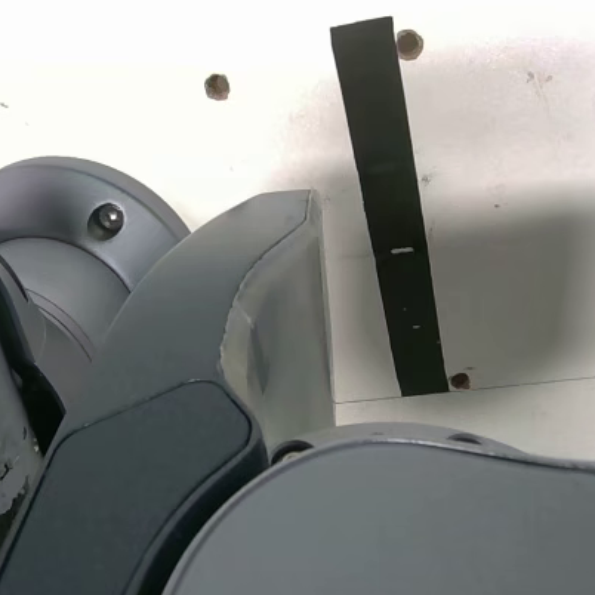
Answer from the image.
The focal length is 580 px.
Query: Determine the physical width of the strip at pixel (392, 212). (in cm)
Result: Approximately 1.9cm.
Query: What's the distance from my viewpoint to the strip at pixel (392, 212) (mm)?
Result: Roughly 208mm from the viewpoint.
